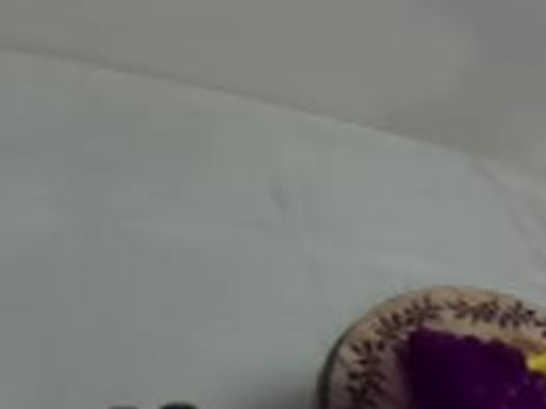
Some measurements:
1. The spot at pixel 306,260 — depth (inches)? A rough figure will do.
21 inches
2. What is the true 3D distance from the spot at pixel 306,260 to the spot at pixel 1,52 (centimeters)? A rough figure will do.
31 centimeters
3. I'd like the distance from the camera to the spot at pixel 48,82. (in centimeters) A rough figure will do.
61 centimeters
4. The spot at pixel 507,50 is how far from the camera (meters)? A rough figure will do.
0.75 meters
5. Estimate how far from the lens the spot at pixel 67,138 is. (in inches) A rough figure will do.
22 inches
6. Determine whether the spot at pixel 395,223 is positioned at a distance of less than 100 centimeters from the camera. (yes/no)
Yes
